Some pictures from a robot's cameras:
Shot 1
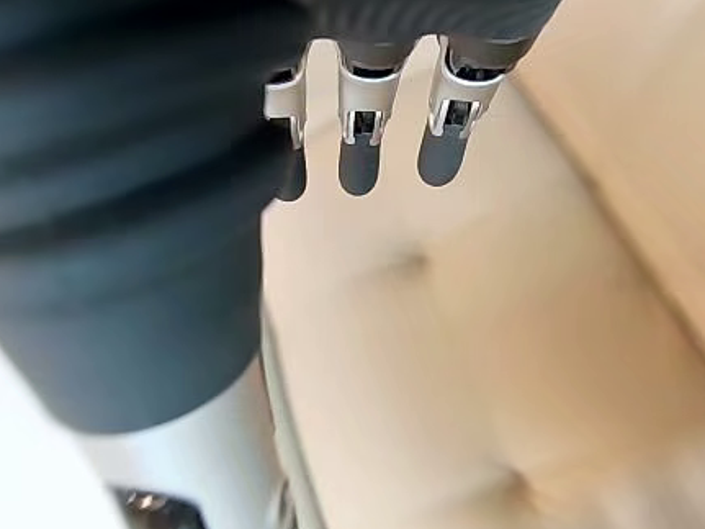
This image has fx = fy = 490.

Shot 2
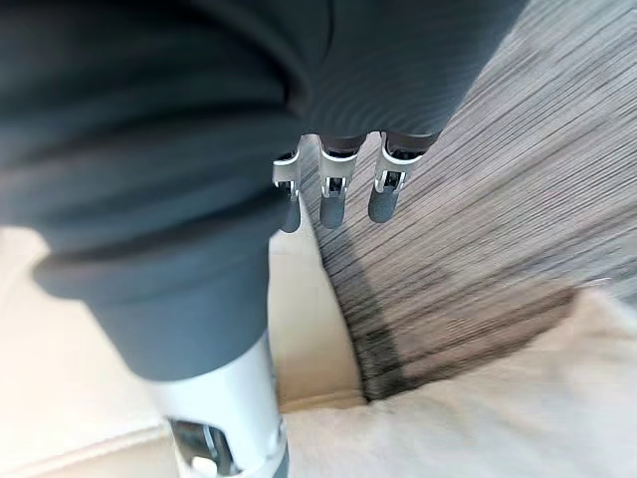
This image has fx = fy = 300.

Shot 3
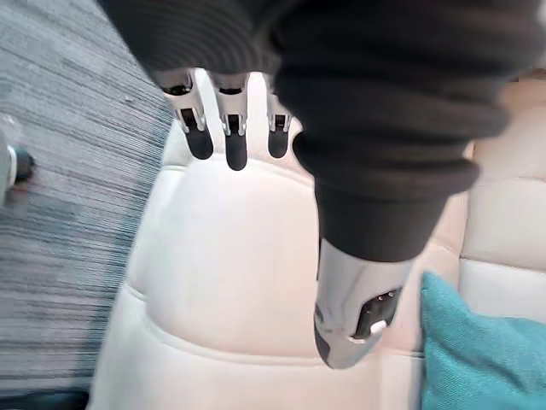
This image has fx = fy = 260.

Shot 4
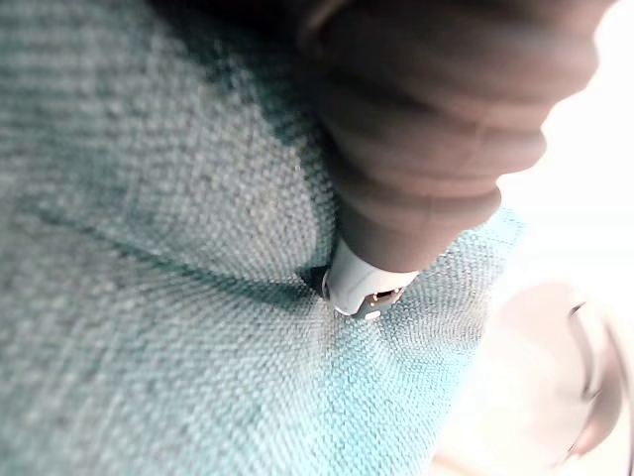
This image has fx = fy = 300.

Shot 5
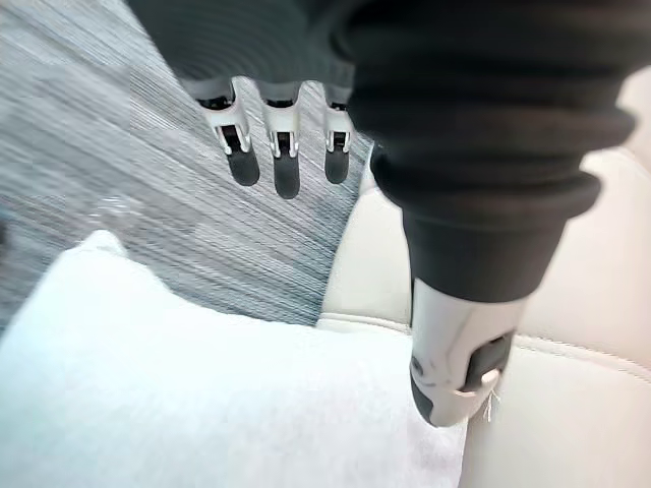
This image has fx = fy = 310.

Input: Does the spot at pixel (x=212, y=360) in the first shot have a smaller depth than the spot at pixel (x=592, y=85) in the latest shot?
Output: No
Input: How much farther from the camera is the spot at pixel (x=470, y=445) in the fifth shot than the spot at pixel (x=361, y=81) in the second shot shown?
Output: 0.146 metres
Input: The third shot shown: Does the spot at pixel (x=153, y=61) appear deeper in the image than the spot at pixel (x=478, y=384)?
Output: No
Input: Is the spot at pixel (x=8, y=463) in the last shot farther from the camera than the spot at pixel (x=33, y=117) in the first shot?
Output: Yes
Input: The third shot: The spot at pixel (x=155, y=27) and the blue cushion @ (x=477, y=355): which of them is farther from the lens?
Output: The blue cushion @ (x=477, y=355)
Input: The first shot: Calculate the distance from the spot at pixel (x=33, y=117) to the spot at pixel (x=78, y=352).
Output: 0.030 metres
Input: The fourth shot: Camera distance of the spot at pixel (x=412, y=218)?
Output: 0.069 metres
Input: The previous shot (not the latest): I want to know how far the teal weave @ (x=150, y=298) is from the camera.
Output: 0.065 metres
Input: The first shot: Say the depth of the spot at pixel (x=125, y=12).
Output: 0.042 metres
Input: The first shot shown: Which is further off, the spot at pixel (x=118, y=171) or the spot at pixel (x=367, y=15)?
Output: The spot at pixel (x=367, y=15)
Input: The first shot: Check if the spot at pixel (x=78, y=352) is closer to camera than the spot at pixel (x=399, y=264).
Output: Yes
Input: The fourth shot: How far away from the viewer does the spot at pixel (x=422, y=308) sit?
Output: 0.117 metres
